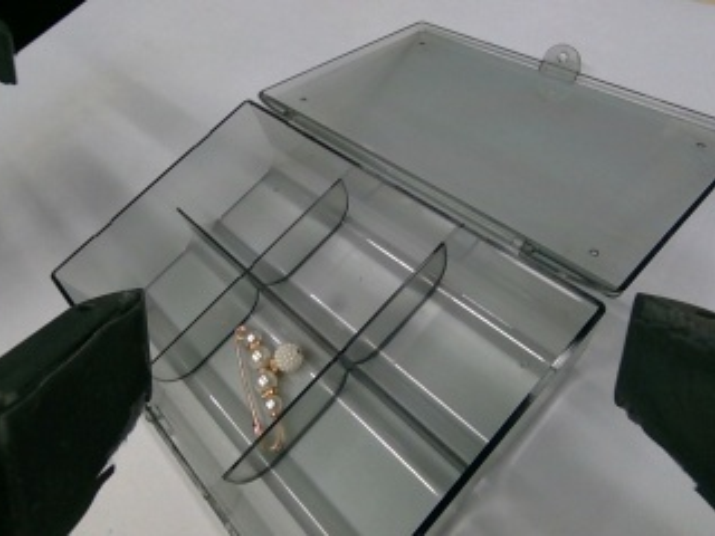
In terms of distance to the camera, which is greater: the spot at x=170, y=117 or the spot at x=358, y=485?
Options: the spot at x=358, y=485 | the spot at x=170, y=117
the spot at x=170, y=117
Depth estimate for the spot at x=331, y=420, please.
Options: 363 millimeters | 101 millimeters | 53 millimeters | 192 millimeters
192 millimeters
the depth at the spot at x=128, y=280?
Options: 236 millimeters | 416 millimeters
236 millimeters
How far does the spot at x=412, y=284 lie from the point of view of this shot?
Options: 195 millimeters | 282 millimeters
195 millimeters
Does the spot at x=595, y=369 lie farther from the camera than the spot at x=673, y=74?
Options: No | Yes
No
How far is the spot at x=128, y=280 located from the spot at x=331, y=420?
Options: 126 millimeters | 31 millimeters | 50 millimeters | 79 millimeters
126 millimeters
